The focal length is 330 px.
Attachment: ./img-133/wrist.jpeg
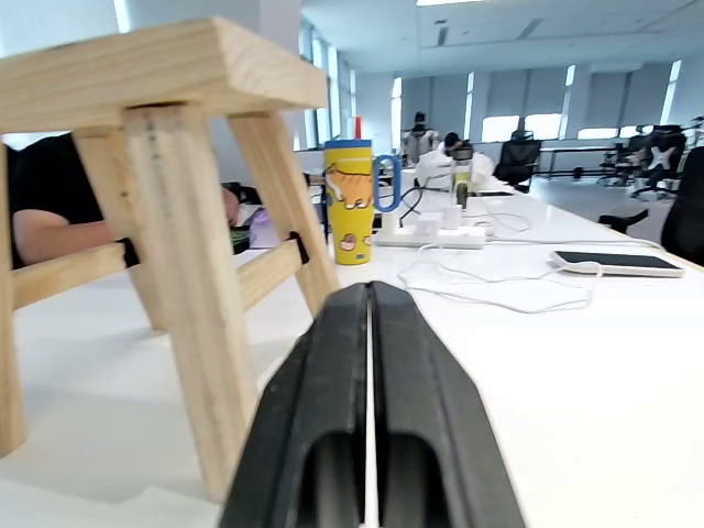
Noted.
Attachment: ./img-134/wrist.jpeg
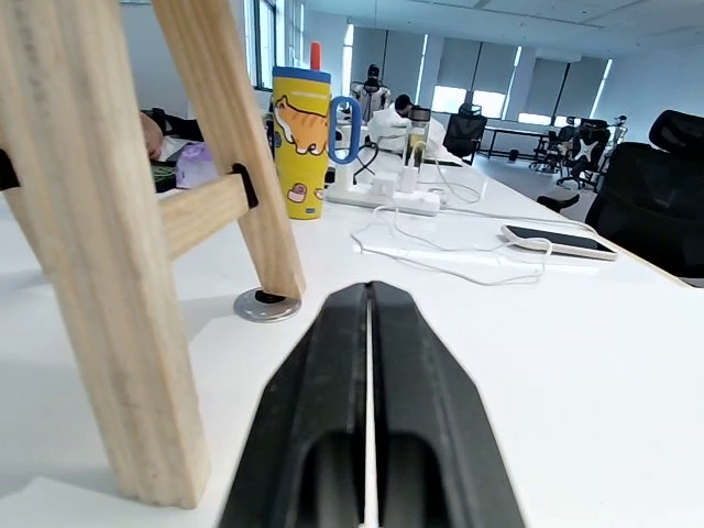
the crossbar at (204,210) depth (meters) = 0.169
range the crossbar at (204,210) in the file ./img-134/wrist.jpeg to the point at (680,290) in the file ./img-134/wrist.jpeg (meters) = 0.574
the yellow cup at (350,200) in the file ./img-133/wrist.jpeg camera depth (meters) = 0.543
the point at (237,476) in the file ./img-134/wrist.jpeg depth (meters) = 0.053
